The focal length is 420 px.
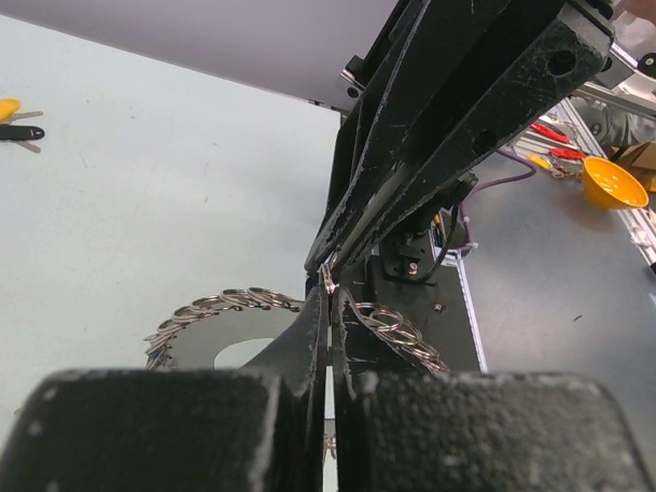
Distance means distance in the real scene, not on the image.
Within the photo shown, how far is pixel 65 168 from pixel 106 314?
19.7 cm

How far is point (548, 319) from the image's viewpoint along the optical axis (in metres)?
0.537

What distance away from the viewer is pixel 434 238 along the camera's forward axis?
0.564 meters

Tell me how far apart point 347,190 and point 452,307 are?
0.372m

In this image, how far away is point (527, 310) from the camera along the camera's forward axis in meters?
0.535

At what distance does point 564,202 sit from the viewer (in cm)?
73.5

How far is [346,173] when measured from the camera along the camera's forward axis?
189 millimetres

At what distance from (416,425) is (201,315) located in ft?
0.574

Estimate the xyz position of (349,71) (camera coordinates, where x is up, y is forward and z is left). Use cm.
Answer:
(8.2, 19.8, -1.0)

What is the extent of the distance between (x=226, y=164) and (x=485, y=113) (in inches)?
17.82

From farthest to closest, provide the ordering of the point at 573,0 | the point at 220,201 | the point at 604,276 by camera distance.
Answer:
the point at 604,276, the point at 220,201, the point at 573,0

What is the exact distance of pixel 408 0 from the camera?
0.159 meters

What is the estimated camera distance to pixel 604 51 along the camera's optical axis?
0.124 m

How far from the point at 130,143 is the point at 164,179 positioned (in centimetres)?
7.1

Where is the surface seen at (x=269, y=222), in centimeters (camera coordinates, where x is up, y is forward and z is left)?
(2.8, 50.7, 7.0)

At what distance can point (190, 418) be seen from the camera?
33 millimetres

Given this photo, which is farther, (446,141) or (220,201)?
(220,201)

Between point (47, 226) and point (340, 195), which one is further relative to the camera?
point (47, 226)

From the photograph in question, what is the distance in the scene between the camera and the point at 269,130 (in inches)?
24.47

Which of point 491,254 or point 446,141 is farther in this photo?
point 491,254

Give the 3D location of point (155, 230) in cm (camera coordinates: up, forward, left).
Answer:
(1.6, 45.1, 18.4)

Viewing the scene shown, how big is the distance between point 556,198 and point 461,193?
38.5 cm

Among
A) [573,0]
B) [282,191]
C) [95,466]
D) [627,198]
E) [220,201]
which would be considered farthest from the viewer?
[627,198]
